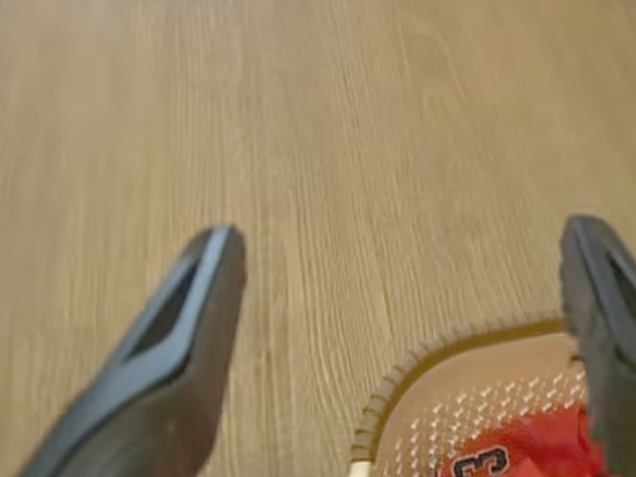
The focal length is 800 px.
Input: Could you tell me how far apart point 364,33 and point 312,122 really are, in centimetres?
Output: 11.2 centimetres
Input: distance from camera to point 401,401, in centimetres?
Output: 35.3 centimetres
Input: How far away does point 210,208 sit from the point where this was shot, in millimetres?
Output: 603 millimetres
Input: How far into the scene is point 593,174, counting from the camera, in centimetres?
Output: 59.7 centimetres
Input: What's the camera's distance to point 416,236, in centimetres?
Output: 57.7 centimetres
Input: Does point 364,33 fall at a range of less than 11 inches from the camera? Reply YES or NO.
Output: NO
